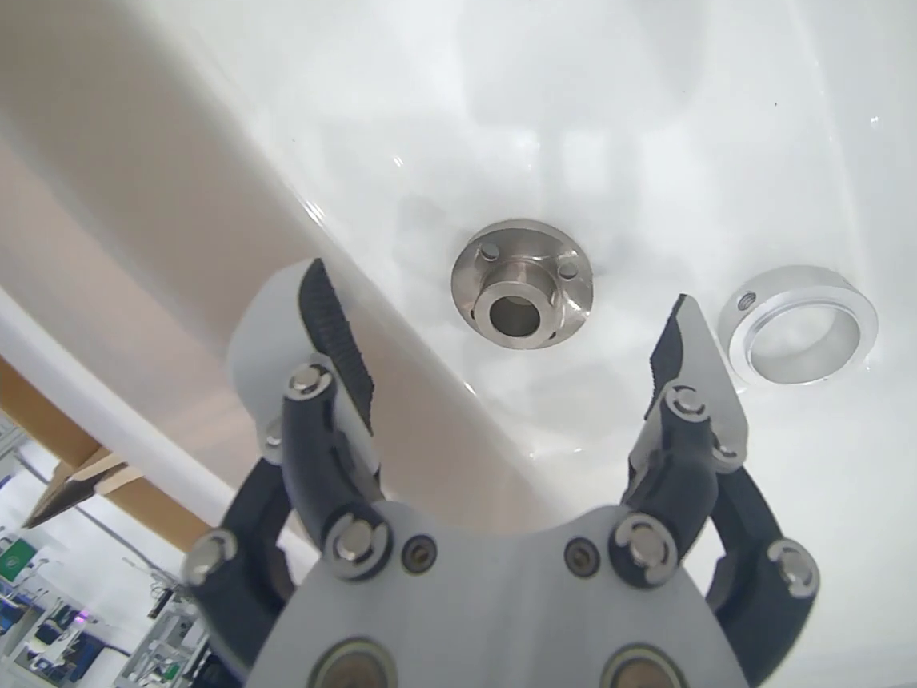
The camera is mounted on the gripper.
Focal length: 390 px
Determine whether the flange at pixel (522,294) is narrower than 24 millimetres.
No.

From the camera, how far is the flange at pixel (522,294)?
130 millimetres.

